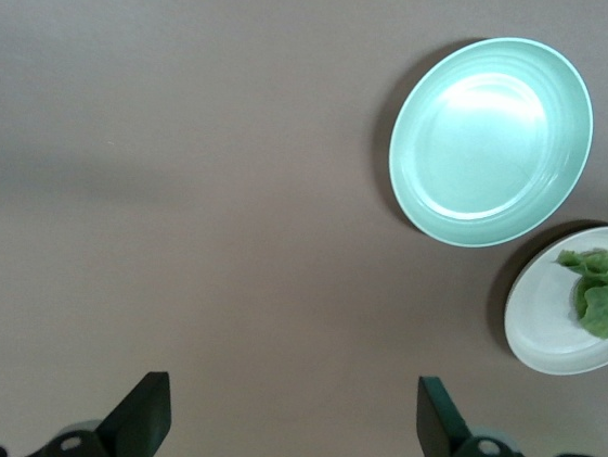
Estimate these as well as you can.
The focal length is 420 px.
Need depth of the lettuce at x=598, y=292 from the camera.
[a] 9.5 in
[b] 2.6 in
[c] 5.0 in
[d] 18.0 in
d
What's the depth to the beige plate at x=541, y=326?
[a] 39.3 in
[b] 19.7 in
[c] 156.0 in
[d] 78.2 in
b
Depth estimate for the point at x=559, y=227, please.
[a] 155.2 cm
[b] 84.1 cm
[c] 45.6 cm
c
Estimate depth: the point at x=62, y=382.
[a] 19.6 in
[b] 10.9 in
a
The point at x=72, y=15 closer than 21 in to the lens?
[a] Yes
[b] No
a
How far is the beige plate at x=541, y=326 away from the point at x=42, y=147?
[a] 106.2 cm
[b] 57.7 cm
b
